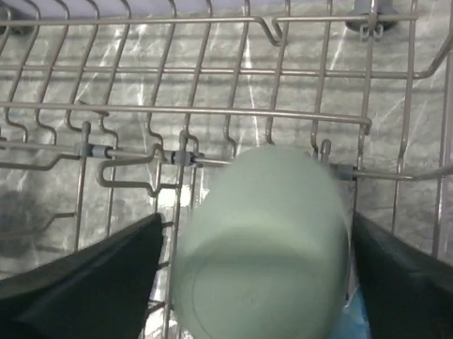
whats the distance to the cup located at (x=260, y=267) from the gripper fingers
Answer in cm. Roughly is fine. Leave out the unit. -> 3
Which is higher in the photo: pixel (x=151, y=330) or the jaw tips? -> the jaw tips
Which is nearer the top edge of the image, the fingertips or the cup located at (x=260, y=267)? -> the fingertips
